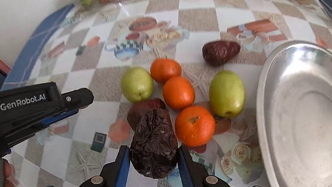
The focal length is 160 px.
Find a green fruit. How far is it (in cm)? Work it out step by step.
Position in the image: (137, 85)
Edges: (120, 88), (152, 79)
Size in the image = √((152 − 120)² + (88 − 79)²) = 33 px
True size ≈ 3.7 cm
Depth = focal length × true size ÷ size in the image = 160 × 3.7 ÷ 33 = 17.9 cm
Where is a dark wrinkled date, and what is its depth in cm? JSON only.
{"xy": [154, 146], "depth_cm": 11.1}
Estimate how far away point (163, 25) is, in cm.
24.6
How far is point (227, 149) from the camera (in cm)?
14.8
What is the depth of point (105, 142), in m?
0.191
